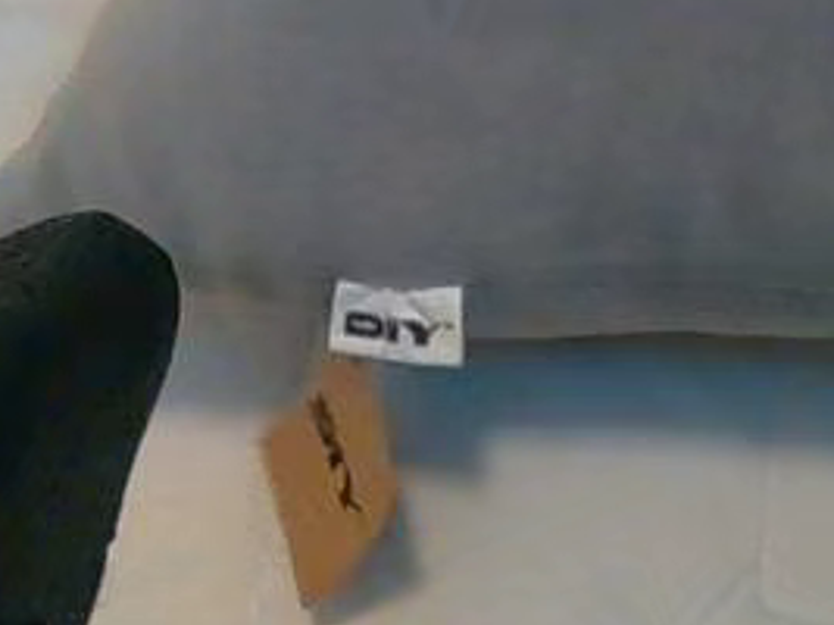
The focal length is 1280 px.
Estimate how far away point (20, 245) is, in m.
0.093
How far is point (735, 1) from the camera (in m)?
0.234
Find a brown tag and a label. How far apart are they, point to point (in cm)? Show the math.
Brown tag: pixel (332, 476), depth ≈ 29.4 cm
Label: pixel (373, 320), depth ≈ 24.8 cm
Difference across the image ≈ 4.2 cm
Depth difference = 29.4 - 24.8 = 4.6 cm
Distance = √(difference across the image² + depth difference²) = √(4.2² + 4.6²) = 6.2 cm
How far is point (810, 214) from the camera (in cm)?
23.5
